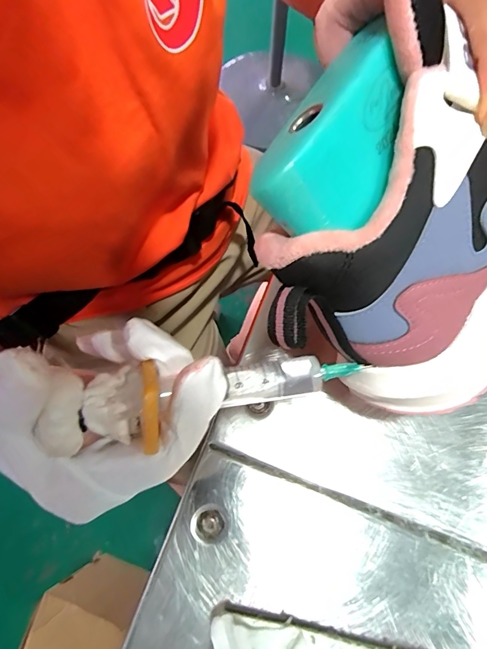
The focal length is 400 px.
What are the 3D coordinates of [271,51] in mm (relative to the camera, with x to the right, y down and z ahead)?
(83, -800, 1183)

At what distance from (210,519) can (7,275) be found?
0.615 feet

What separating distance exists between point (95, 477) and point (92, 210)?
0.15 m

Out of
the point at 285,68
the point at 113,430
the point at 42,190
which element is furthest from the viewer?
the point at 285,68

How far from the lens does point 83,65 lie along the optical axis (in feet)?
0.67

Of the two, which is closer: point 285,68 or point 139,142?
point 139,142

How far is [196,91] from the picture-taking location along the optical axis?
0.25m

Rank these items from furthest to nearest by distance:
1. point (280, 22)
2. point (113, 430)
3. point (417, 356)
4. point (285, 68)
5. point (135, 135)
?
point (285, 68), point (280, 22), point (135, 135), point (417, 356), point (113, 430)

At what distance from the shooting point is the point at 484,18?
0.15m

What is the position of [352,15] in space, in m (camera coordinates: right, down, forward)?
(0.043, -0.122, 0.160)

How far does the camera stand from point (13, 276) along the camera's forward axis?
25.0 centimetres

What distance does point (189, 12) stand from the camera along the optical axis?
22.0 centimetres

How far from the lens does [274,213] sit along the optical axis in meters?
0.15

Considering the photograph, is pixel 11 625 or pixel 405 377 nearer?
pixel 405 377

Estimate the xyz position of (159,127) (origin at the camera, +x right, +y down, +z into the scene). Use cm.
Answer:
(-5.2, -12.0, 24.7)

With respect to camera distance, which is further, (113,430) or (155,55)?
(155,55)

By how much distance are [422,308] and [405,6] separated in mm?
105

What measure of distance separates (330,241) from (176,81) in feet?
0.53

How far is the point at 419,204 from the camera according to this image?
0.498 ft

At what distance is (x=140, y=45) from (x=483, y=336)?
224 millimetres

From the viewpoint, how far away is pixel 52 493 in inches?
6.34

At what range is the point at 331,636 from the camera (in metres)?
0.19

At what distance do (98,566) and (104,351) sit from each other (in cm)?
85.5
